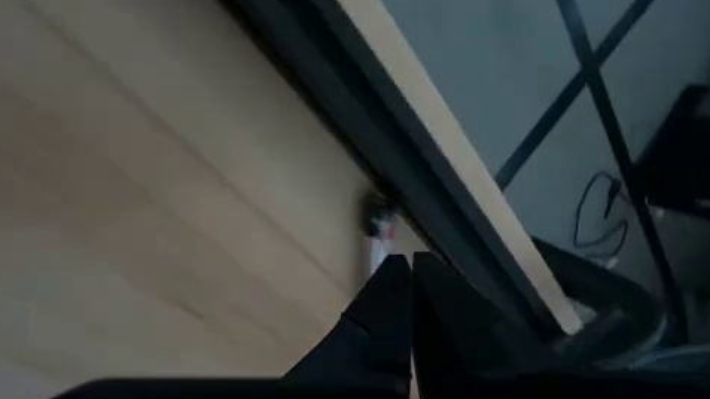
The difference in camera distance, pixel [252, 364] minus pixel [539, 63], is -1.27 meters.
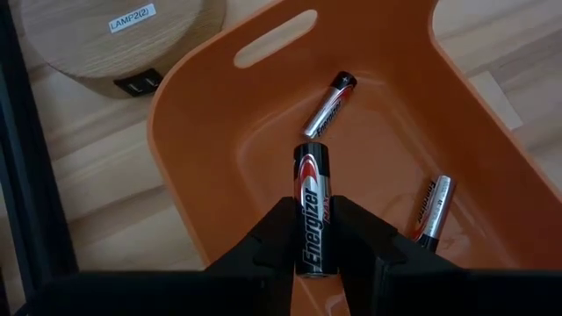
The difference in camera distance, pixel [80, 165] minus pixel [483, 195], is 0.05 meters.
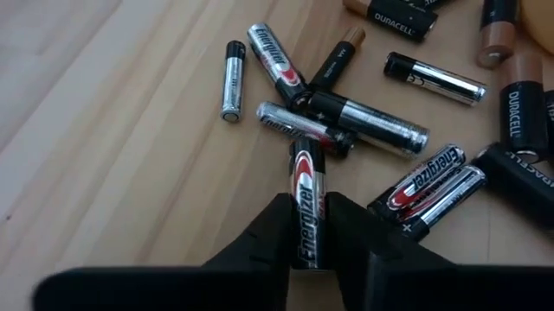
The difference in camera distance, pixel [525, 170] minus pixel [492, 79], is -0.03 meters.
